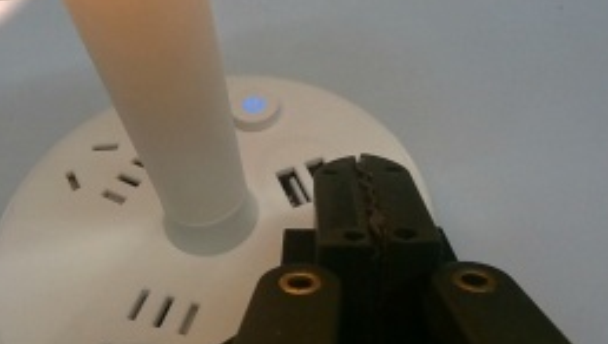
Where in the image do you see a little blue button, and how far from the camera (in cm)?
(253, 104), 15.9 cm

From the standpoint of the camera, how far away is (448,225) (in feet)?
0.544

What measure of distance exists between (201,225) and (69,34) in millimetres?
170

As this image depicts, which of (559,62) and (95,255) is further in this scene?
(559,62)

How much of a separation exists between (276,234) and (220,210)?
0.058ft

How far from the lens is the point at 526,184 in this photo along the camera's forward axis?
175 millimetres

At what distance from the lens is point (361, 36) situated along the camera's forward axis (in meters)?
0.233

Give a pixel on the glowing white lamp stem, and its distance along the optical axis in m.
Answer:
(152, 53), 0.084 m

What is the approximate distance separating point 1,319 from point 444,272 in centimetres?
10.3

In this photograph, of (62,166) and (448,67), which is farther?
(448,67)

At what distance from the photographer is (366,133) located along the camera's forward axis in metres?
0.154

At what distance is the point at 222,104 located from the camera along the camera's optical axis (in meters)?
0.103

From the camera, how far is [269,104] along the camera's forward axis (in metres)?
0.159

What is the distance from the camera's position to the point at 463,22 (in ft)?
0.774

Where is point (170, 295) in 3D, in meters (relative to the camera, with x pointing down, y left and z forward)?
(0.029, 0.031, 0.121)

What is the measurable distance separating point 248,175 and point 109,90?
5.6 cm

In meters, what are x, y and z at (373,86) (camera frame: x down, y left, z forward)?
(-0.035, -0.029, 0.211)

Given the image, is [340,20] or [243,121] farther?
[340,20]

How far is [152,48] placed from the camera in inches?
3.26
